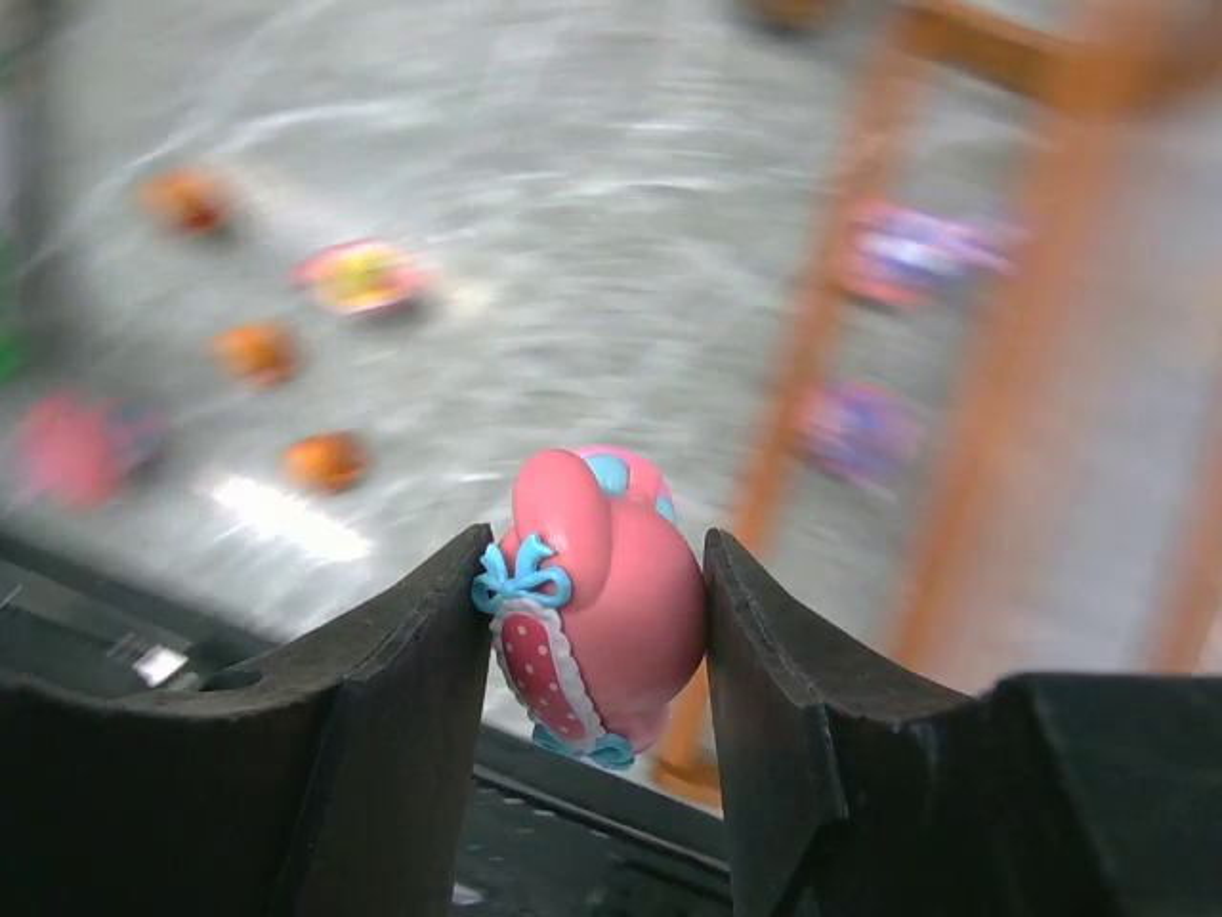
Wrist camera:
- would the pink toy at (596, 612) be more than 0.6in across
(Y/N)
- Y
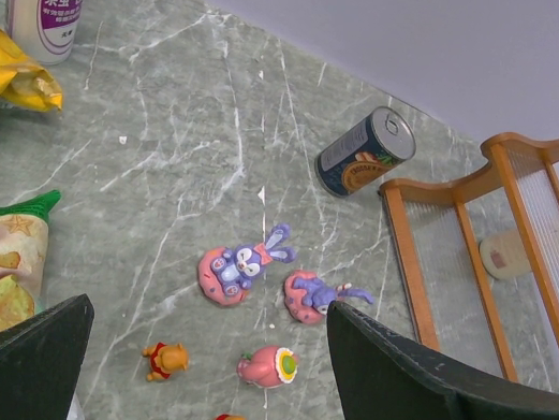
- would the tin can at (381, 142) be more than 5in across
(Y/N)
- N
